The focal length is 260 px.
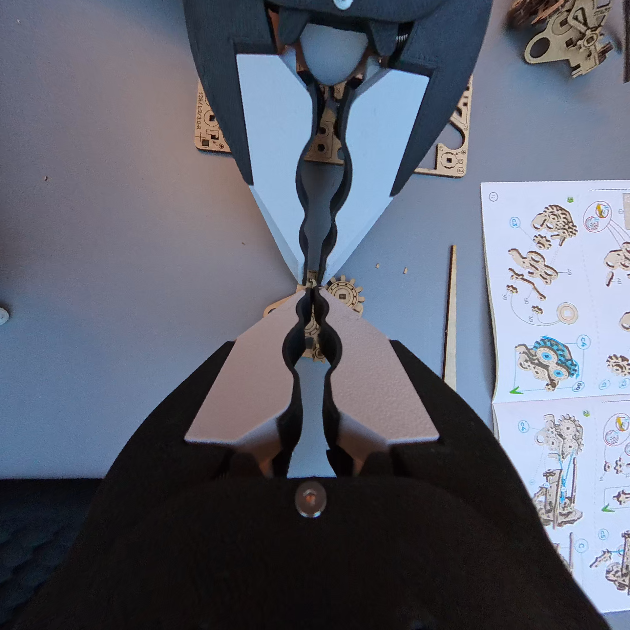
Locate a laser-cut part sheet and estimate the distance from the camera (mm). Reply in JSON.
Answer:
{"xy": [211, 132], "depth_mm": 169}

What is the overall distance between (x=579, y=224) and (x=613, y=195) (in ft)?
0.111

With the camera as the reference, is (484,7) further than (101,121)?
No

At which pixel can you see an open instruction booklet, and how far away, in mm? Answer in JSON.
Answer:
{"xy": [559, 341], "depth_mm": 180}

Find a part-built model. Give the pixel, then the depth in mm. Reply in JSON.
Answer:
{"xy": [572, 37], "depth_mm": 167}

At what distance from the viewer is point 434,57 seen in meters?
0.085

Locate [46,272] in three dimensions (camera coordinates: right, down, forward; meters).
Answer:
(-0.167, -0.026, 0.164)

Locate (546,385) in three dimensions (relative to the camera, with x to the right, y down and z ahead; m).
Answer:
(0.159, 0.049, 0.182)

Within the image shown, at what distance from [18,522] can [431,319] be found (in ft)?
0.884

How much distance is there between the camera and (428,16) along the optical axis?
79mm

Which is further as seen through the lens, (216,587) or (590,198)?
(590,198)

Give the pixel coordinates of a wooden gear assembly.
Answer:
(344, 296)

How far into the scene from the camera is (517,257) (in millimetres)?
183

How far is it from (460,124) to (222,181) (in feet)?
0.540

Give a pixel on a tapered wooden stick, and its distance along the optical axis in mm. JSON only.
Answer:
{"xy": [451, 317], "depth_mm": 179}

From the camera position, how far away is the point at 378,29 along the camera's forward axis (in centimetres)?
8.0

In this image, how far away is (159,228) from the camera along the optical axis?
0.555 ft

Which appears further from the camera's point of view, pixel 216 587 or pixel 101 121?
pixel 101 121

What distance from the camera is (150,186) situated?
16.9cm

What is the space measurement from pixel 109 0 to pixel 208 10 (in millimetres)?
172

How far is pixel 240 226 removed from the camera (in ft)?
0.567

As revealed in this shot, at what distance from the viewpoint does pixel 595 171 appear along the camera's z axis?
0.617 ft
